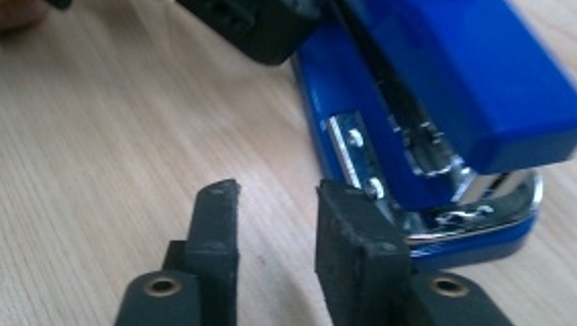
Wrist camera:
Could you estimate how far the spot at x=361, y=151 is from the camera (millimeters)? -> 138
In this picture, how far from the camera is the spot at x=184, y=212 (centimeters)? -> 14.0
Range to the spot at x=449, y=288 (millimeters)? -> 72
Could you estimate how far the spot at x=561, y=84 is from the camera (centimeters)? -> 9.7
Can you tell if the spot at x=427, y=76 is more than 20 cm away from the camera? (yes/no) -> no
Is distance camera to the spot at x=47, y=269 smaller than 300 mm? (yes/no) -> yes
